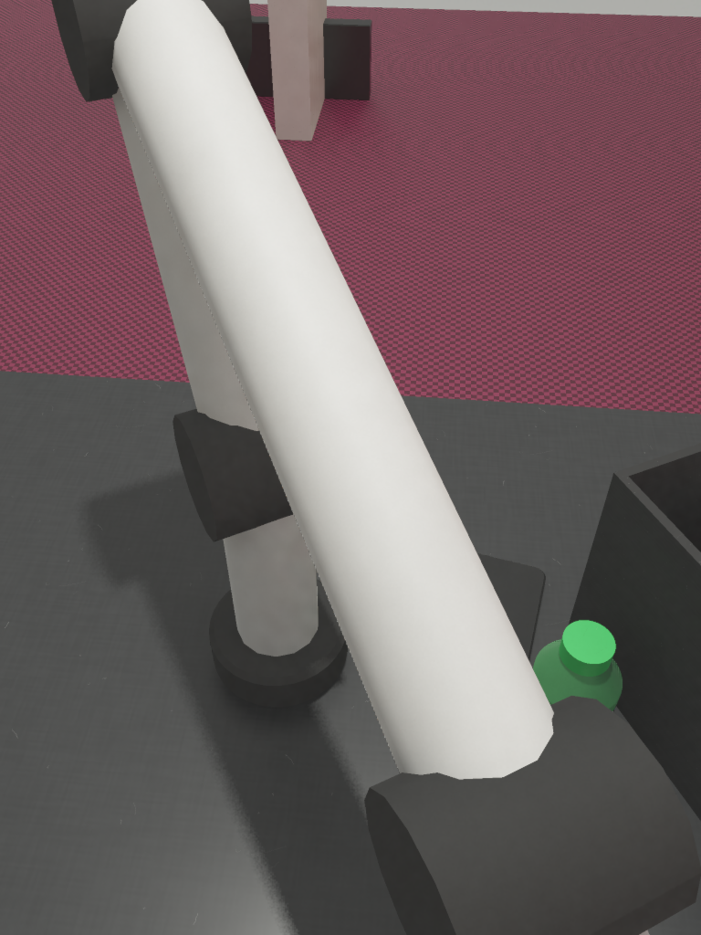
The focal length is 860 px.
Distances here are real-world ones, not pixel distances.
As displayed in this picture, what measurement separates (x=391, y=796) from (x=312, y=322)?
17.0 cm

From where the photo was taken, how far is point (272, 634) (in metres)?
0.563

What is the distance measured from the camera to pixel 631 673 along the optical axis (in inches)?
22.17

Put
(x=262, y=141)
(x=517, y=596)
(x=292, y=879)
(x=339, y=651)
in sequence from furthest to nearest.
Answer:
(x=517, y=596) > (x=339, y=651) > (x=292, y=879) > (x=262, y=141)

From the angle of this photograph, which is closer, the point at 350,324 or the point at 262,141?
the point at 350,324

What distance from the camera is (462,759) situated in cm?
26.9

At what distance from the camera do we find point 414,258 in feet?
8.630

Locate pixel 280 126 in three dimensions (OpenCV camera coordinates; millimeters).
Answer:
(-262, -1277, 3210)

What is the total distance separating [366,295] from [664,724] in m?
2.057

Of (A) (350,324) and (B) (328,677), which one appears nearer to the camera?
(A) (350,324)

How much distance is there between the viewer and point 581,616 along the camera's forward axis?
603 mm

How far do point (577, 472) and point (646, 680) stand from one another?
0.249 meters

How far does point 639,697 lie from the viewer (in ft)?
1.844

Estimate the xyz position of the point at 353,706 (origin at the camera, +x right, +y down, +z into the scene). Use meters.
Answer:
(0.002, 0.165, 0.594)

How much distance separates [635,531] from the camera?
1.682ft

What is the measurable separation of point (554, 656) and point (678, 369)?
6.266 ft

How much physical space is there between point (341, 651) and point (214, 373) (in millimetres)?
237

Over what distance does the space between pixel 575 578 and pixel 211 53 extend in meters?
0.466

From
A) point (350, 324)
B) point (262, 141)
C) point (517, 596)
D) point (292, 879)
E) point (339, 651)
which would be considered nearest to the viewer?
point (350, 324)

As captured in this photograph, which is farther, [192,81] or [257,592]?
[257,592]

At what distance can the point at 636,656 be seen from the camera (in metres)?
0.551

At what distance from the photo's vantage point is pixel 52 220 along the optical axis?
280.6 cm

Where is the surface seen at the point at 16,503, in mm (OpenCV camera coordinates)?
(-285, 31, 733)
